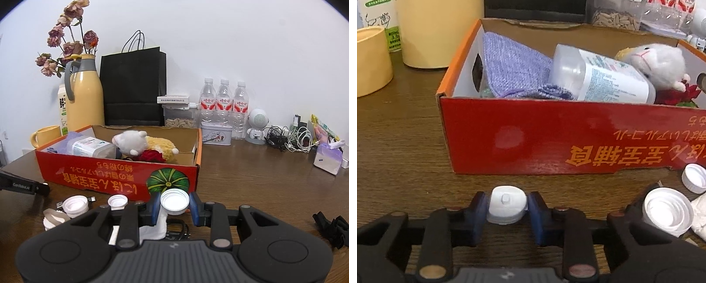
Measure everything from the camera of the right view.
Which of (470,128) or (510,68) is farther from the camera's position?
(510,68)

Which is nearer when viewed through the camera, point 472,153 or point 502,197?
point 502,197

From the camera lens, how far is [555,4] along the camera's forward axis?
426 mm

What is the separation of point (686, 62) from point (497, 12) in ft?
1.131

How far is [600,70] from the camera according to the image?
0.181 meters

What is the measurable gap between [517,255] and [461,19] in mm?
307

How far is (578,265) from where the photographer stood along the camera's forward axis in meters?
0.065

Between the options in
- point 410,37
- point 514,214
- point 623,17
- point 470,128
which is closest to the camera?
point 514,214

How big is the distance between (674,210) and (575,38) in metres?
0.276

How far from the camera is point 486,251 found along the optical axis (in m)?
0.145

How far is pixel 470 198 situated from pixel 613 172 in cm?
11.4

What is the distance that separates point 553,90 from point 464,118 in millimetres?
58

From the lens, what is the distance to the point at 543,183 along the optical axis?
0.193 m

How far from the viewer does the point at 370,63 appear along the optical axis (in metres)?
0.268

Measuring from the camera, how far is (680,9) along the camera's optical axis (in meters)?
0.482

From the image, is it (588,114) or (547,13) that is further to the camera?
(547,13)

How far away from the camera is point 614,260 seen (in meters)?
0.081

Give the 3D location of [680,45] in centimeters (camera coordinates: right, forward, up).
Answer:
(24.8, 34.6, 15.3)

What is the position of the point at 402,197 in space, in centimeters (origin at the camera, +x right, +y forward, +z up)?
(-9.5, 17.1, -4.3)

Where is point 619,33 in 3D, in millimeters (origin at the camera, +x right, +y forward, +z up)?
(134, 341, 160)

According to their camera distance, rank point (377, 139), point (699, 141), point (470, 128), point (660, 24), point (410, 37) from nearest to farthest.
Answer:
point (470, 128)
point (699, 141)
point (377, 139)
point (410, 37)
point (660, 24)

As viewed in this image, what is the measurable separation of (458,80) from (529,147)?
0.072 meters

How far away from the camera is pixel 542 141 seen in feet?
0.562
